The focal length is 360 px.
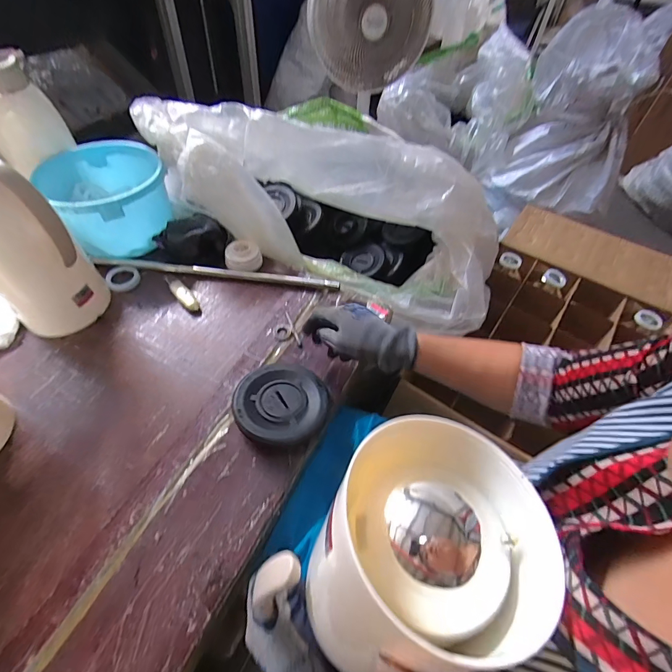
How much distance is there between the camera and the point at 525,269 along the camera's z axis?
1038 mm

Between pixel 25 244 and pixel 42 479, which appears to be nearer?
pixel 42 479

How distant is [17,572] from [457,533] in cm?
46.7

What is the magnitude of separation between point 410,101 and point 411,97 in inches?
0.59

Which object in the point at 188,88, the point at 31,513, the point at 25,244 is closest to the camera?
the point at 31,513

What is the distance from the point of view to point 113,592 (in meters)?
0.384

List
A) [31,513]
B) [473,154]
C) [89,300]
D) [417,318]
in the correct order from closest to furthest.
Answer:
[31,513], [89,300], [417,318], [473,154]

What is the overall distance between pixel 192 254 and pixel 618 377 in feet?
2.146

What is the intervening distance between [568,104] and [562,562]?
1.659m

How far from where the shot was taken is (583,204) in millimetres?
1316

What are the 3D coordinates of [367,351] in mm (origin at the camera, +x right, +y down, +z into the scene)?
(40, 19, 469)

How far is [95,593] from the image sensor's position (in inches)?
15.06

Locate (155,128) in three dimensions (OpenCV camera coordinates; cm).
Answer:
(-31.5, -36.2, 63.8)

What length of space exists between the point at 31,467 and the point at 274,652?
14.69 inches

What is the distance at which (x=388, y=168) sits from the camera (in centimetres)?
72.1

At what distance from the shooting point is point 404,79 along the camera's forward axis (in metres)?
1.529

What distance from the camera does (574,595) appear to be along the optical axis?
7.85 inches

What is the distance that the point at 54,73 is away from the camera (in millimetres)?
1992

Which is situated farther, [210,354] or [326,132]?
[326,132]

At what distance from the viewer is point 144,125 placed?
0.651 m

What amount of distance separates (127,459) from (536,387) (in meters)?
0.508

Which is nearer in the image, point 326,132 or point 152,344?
point 152,344

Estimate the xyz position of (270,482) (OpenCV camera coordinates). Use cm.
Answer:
(-8.3, 18.6, 46.3)
